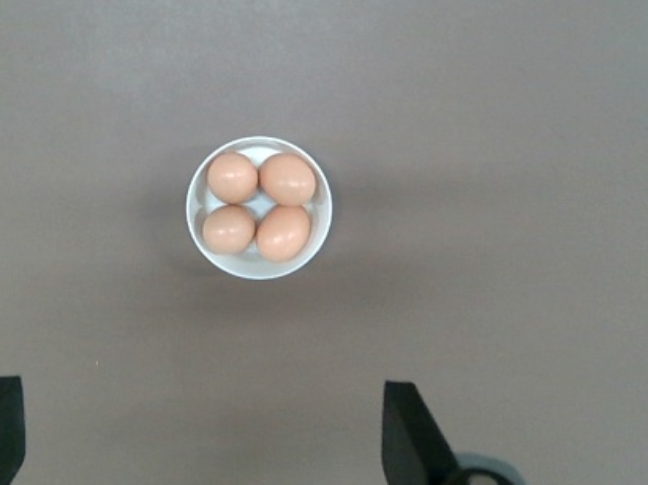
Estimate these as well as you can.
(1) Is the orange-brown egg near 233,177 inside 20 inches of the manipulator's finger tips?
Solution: yes
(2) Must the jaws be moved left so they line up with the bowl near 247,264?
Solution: no
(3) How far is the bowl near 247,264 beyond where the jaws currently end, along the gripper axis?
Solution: 35.0 centimeters
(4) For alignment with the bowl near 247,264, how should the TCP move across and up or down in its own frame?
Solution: 1.3 centimeters right; 6.0 centimeters down
